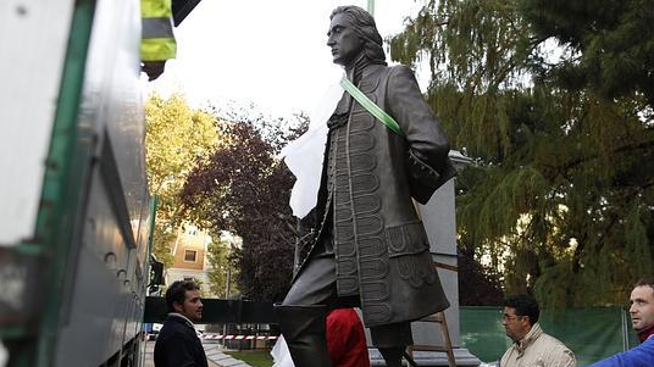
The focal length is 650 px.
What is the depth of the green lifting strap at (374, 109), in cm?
293.8
